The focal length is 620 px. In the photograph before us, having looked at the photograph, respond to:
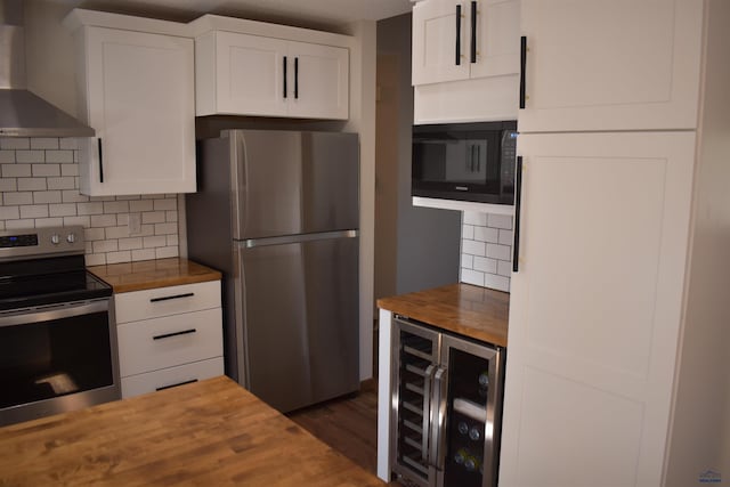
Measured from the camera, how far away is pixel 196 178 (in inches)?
142

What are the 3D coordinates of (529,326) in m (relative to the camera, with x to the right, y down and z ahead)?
(0.57, 0.29, 2.14)

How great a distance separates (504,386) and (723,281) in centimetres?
81

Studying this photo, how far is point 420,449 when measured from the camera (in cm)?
267

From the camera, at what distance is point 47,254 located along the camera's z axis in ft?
11.0

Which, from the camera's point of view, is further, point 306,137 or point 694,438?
point 306,137

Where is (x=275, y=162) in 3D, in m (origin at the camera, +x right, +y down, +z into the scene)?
(-0.49, -0.44, 3.38)

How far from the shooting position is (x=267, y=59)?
3461mm

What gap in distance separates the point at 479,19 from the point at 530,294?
3.59 feet

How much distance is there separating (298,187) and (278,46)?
0.81 meters

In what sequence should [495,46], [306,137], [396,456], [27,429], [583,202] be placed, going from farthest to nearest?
[306,137] > [396,456] > [495,46] > [583,202] > [27,429]

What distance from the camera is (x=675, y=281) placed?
1.75 m

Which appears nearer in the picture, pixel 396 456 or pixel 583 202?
pixel 583 202

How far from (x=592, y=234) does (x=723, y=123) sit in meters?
0.48

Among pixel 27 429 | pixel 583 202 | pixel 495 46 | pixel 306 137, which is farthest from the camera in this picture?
pixel 306 137

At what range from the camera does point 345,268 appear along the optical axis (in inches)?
147

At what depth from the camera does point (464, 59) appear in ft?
8.09

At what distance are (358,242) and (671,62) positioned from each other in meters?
2.30

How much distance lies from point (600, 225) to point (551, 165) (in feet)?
0.83

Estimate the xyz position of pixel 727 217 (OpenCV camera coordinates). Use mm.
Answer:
(1116, -81, 1897)

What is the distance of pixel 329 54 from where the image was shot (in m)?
3.69

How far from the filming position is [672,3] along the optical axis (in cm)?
169

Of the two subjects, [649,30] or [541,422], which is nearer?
[649,30]
